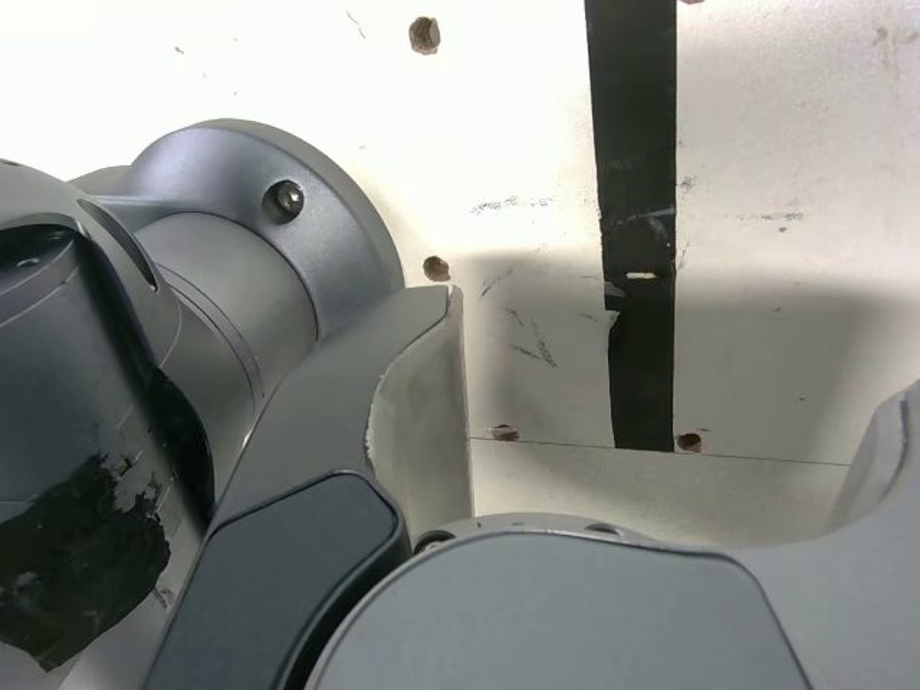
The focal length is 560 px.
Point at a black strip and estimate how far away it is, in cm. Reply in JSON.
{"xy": [630, 32], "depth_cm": 13.1}
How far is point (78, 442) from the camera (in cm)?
10.5
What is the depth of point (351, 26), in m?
0.149
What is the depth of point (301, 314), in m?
0.173
